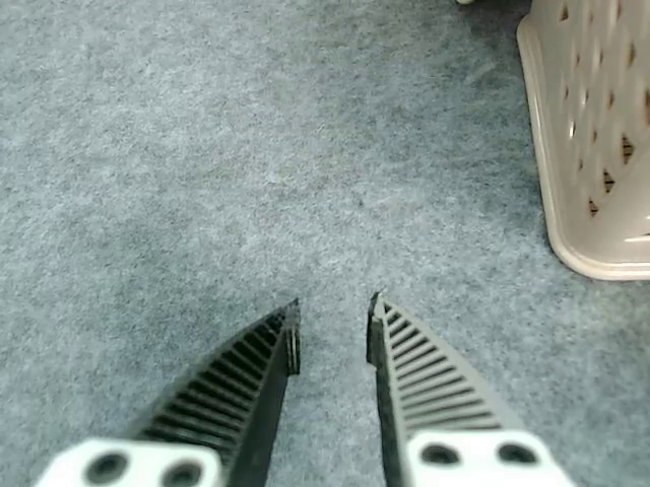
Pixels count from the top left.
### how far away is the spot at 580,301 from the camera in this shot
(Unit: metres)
0.16 metres

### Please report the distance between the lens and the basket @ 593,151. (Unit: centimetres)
14 centimetres

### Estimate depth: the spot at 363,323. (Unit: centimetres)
17 centimetres

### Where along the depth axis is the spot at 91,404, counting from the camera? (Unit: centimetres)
18 centimetres

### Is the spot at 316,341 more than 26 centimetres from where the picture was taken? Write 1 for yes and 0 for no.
0

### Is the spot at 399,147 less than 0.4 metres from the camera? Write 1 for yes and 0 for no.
1

